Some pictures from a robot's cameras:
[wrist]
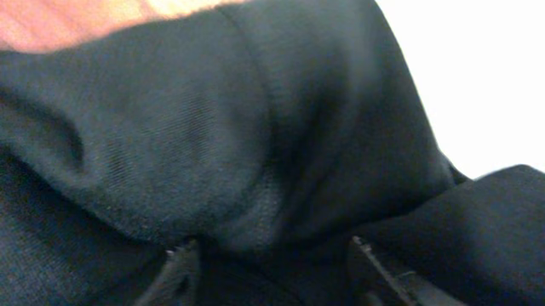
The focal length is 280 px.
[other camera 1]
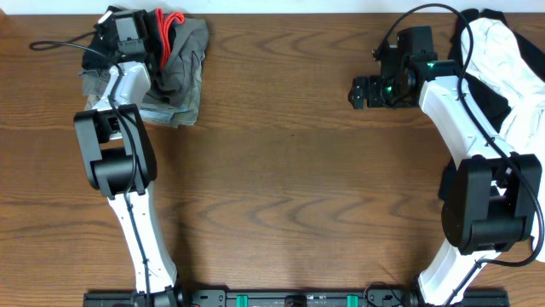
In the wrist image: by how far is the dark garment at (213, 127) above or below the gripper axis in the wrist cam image up by 4.1 cm
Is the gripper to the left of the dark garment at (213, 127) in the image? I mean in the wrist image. no
